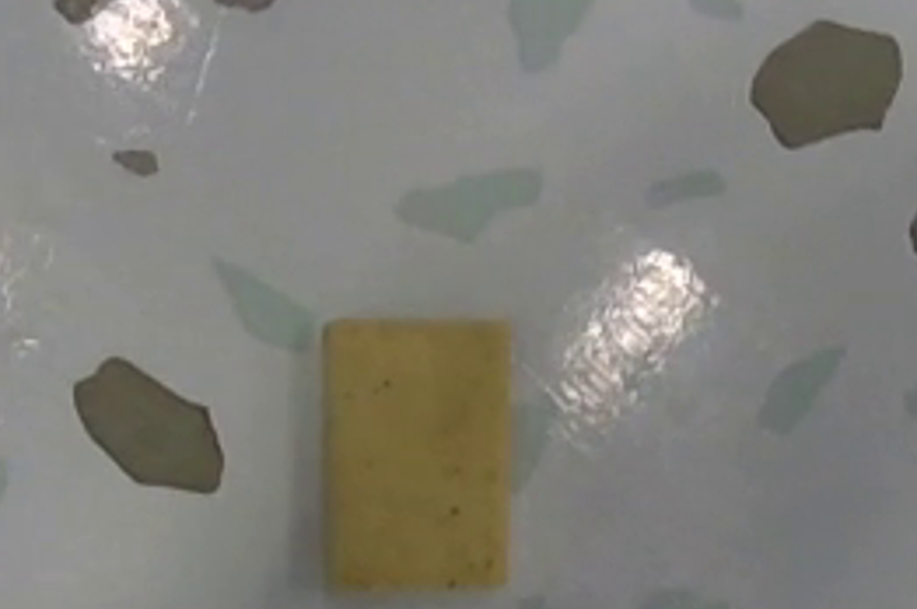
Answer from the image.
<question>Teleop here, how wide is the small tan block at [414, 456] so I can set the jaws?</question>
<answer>Just about 22mm.</answer>
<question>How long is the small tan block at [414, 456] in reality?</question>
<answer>Maybe 32mm.</answer>
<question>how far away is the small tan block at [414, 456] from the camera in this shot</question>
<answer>Close to 163mm.</answer>
